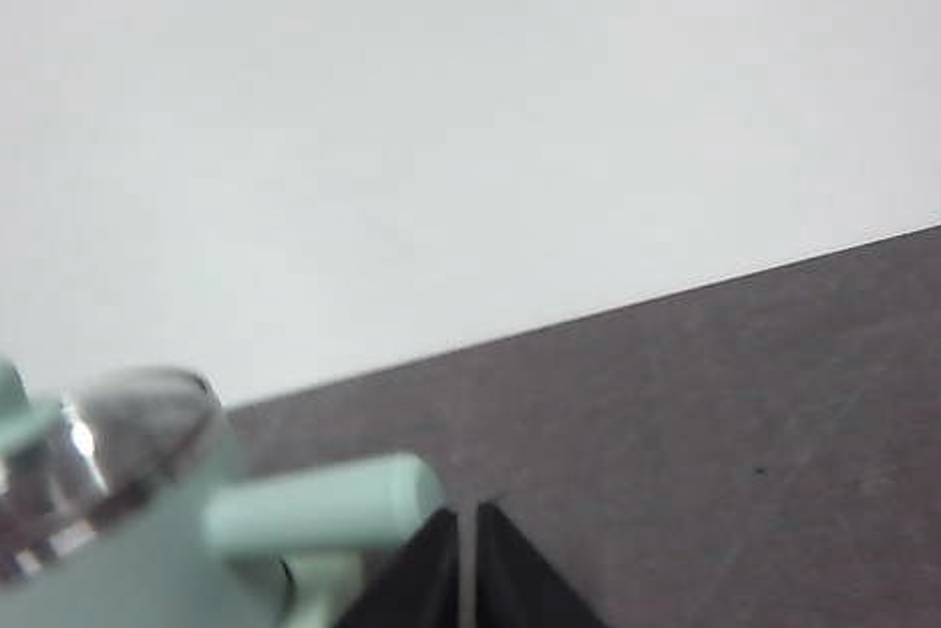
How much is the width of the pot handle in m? 0.029 meters.
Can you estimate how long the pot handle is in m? 0.089 meters.
